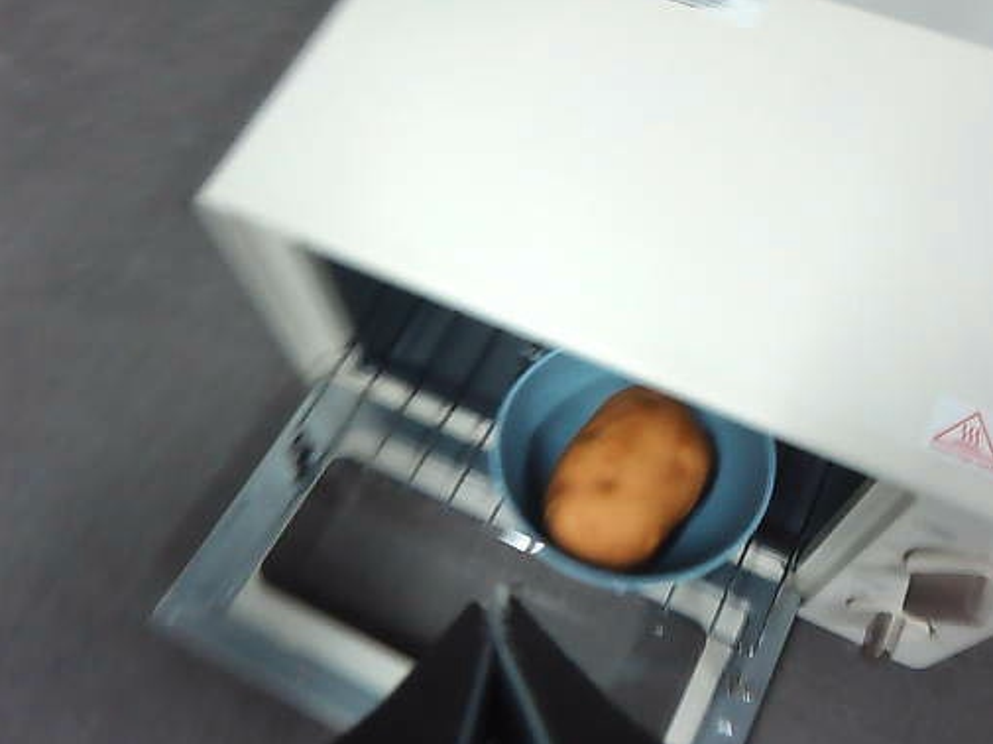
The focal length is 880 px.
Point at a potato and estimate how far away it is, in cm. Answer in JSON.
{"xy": [632, 473], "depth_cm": 36.3}
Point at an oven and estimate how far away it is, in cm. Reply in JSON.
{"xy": [850, 256], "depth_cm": 32.5}
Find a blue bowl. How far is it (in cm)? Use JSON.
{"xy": [557, 394], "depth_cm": 39.9}
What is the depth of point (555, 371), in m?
0.39
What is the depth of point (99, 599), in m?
0.50
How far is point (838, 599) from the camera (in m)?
0.41
